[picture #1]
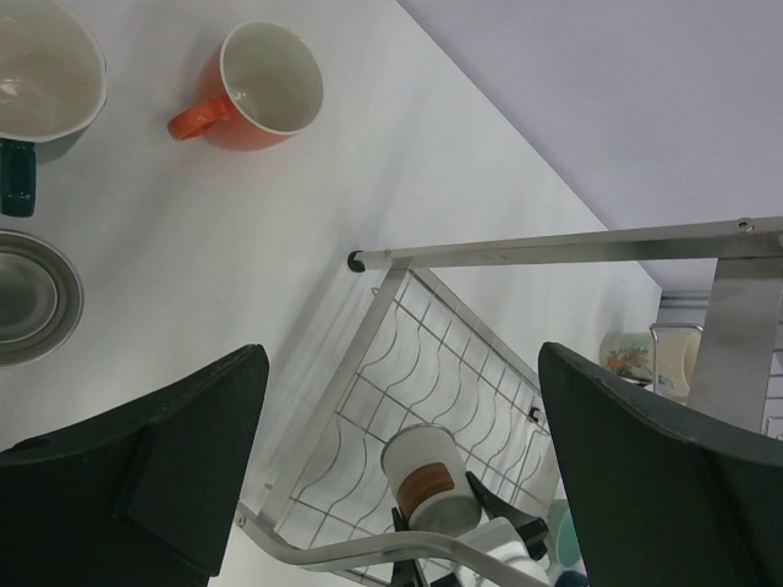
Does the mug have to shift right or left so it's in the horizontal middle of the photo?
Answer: Right.
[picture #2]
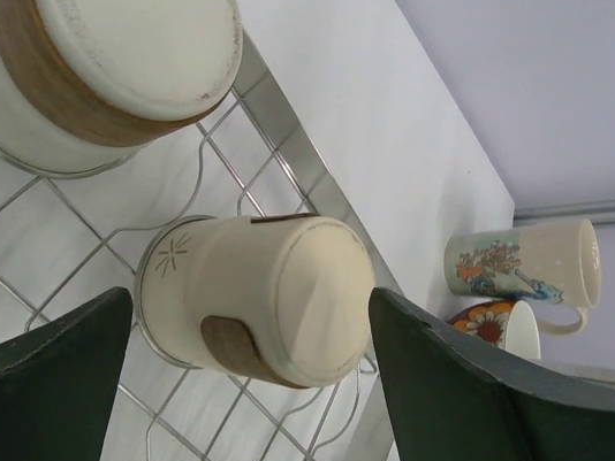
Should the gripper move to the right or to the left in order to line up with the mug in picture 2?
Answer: Right.
